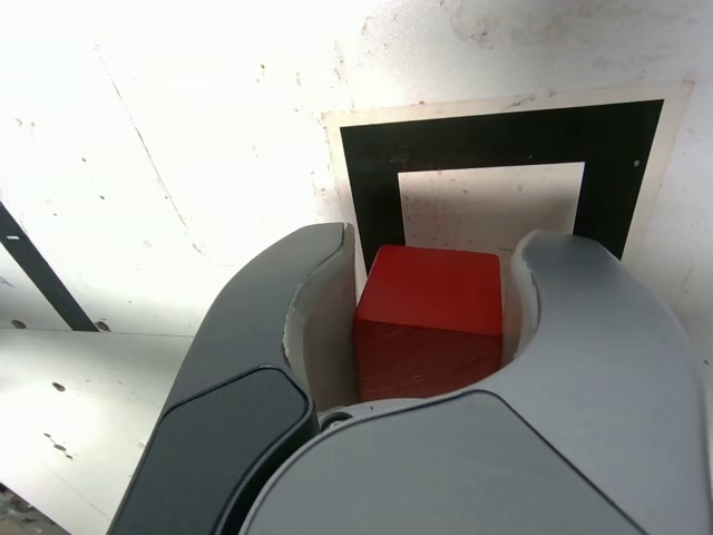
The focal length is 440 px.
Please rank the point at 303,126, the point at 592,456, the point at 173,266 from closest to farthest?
the point at 592,456, the point at 303,126, the point at 173,266

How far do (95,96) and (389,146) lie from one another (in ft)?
0.362

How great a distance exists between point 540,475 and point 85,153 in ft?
0.641

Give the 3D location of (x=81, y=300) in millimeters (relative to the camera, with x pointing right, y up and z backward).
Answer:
(-152, -18, -241)

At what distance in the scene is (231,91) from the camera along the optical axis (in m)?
0.148

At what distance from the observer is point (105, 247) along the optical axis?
210 millimetres

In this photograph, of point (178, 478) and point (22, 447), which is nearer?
point (178, 478)

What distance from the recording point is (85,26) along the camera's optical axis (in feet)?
0.471

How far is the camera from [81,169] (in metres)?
0.182

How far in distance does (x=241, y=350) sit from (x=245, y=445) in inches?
0.76

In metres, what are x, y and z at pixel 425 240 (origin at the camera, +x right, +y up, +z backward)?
(0.028, 0.011, -0.172)

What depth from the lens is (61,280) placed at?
0.764 feet

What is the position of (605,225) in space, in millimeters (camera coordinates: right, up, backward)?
(90, 15, -153)

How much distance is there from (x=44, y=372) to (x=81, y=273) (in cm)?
13.1

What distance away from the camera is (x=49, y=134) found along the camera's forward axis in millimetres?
174

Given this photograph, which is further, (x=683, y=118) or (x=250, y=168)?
(x=250, y=168)

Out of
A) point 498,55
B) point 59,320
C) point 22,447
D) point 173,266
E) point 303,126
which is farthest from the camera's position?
point 22,447

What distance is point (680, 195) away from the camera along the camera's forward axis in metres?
0.142

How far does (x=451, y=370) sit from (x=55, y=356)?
0.932 feet

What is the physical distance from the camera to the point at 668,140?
13.2cm

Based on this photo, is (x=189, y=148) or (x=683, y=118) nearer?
(x=683, y=118)

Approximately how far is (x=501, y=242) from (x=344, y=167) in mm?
66

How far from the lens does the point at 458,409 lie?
0.060m
